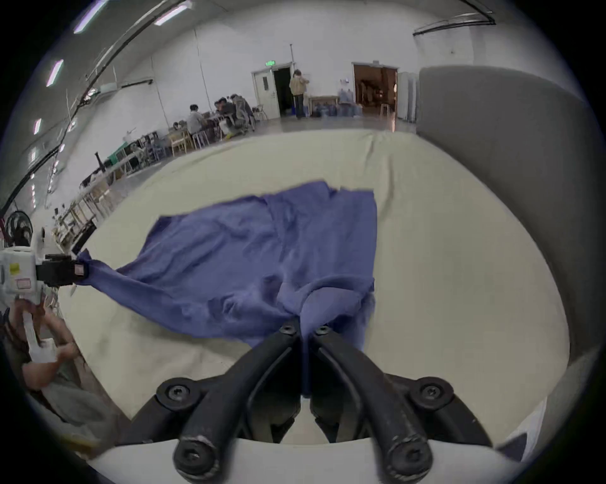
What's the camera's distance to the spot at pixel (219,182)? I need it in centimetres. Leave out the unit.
57
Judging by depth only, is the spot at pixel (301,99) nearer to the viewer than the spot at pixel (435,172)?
No
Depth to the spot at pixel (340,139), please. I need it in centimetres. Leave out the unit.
80
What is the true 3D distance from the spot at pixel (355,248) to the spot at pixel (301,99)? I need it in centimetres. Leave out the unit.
637
